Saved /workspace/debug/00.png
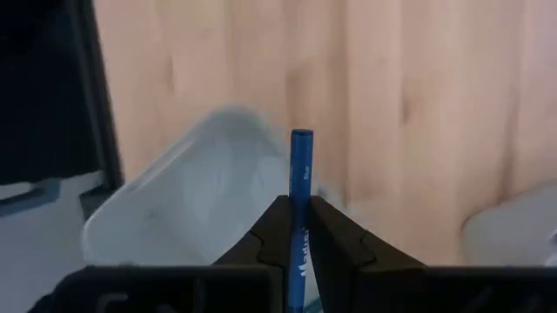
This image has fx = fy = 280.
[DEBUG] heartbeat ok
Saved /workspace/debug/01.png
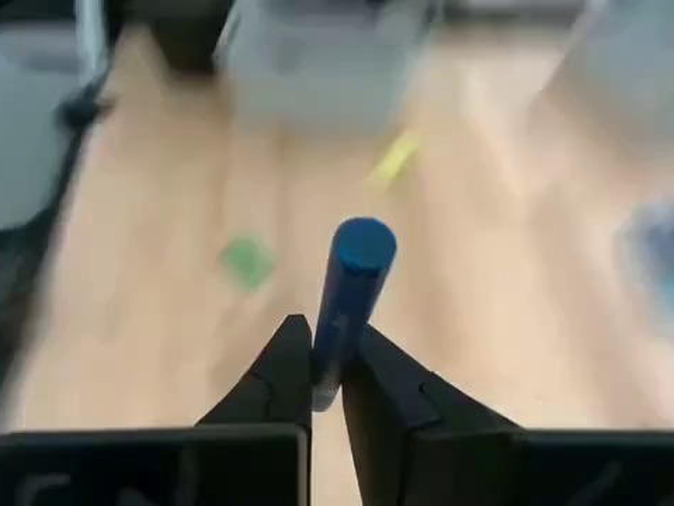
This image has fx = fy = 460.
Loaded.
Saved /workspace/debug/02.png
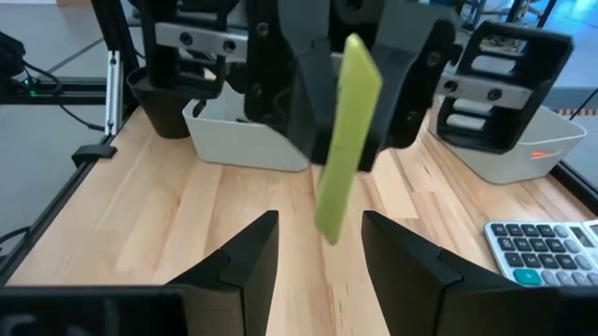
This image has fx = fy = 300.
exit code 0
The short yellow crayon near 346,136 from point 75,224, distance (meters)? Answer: 0.427
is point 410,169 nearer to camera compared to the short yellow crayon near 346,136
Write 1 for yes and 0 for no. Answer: 0
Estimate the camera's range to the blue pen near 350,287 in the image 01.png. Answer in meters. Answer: 0.067
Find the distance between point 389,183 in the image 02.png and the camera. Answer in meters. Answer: 0.455
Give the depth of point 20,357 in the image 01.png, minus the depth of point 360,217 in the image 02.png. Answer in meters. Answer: -0.080
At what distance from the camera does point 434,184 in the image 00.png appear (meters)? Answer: 0.237
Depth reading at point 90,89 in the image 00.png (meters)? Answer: 0.231
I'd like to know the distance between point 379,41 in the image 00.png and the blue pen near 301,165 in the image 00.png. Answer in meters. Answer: 0.169
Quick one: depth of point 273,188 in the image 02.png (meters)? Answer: 0.438
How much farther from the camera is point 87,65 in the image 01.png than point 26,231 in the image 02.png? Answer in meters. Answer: 0.156
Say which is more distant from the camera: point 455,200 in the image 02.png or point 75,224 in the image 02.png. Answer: point 455,200 in the image 02.png
